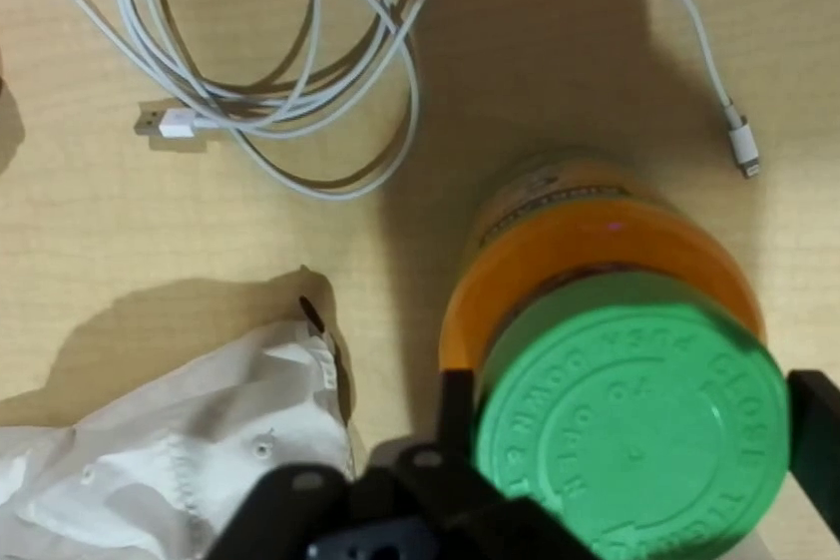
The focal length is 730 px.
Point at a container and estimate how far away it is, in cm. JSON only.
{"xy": [604, 329], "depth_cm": 14.9}
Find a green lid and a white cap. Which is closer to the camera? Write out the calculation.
Green lid: pixel (635, 409), depth ≈ 15.3 cm
White cap: pixel (37, 534), depth ≈ 32.4 cm
Comparison: 15.3 < 32.4
Closer to the camera: green lid
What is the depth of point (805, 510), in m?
0.377
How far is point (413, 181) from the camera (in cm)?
32.3
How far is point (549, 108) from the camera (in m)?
0.311
